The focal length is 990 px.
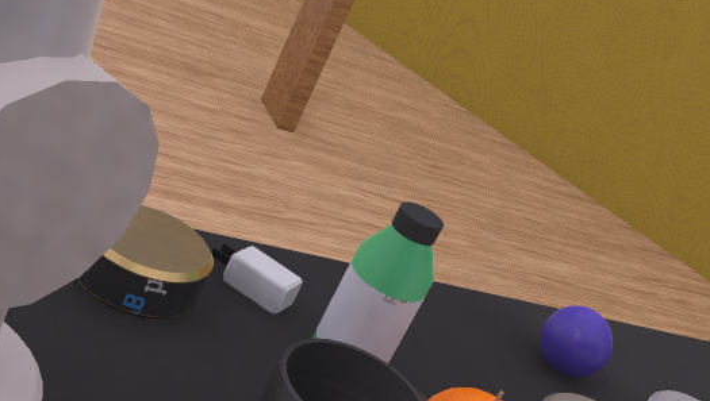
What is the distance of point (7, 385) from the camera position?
1.465 feet

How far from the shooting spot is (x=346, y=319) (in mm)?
620

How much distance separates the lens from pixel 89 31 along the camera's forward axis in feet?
1.196

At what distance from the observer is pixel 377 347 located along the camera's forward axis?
62.3 cm

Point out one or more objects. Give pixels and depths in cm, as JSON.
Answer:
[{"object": "bottle", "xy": [384, 284], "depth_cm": 60.4}, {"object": "can", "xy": [152, 268], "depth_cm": 58.8}, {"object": "ball", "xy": [576, 340], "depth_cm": 75.6}]

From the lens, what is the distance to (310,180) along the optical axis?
2.612 meters

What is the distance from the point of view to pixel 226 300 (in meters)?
0.663

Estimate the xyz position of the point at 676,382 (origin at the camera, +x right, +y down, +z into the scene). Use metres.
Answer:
(0.287, 0.163, 0.873)

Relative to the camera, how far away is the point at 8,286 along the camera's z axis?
0.375m

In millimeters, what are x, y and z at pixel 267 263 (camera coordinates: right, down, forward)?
(-61, 44, 680)

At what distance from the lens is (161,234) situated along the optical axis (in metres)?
0.629
